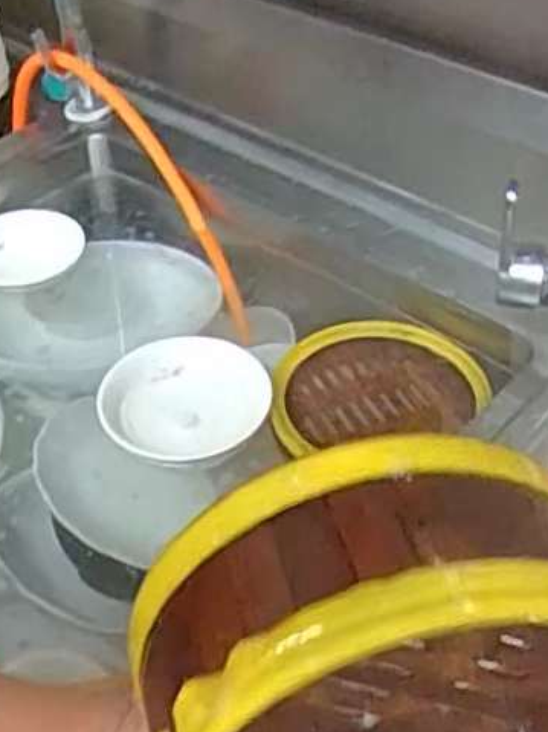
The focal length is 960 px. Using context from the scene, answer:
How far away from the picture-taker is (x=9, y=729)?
0.37 m

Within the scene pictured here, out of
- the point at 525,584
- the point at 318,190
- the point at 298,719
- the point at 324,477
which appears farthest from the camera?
the point at 318,190

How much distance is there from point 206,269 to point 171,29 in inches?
9.75

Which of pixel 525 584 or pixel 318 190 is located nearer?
pixel 525 584

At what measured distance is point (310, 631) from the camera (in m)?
0.25

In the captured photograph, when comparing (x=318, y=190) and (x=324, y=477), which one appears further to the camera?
(x=318, y=190)

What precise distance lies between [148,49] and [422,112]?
304mm

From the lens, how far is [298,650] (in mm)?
247

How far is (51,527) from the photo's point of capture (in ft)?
2.23

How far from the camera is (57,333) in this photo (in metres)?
0.83

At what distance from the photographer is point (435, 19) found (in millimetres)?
800

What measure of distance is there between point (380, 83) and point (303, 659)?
0.68 m

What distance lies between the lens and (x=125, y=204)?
939 millimetres

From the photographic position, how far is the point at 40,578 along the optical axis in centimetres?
67.3

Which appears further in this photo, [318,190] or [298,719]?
[318,190]

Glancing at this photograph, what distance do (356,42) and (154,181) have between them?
0.24 m

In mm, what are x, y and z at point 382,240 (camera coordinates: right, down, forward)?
(90, -104, 806)

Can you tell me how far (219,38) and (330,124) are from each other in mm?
136

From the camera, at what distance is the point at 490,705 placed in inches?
13.91

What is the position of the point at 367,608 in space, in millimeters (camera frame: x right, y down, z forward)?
(24, 63, 247)

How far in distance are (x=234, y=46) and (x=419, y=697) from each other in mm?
714

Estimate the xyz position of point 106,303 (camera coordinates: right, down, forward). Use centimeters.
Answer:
(-15.7, -5.8, 88.6)

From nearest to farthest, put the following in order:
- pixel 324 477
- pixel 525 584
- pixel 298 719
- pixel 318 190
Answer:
1. pixel 525 584
2. pixel 324 477
3. pixel 298 719
4. pixel 318 190
